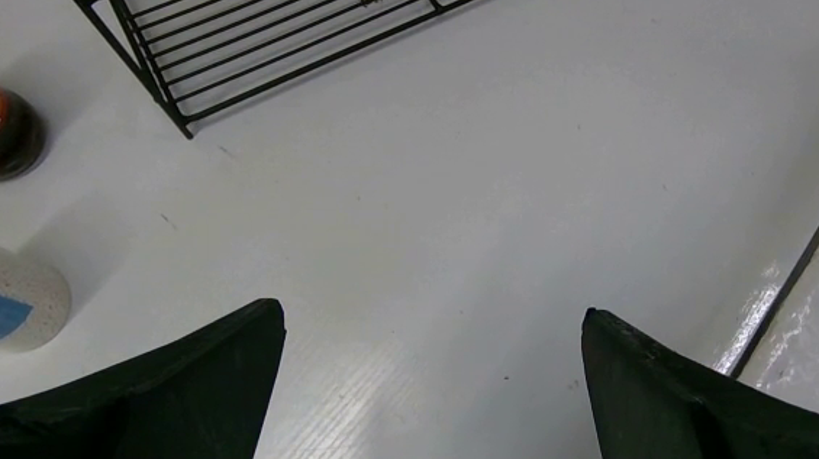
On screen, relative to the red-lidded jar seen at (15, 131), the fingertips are lower.
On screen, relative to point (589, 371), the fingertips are higher.
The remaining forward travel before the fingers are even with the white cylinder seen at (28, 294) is 110 mm.
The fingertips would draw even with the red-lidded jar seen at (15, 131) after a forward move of 217 mm.
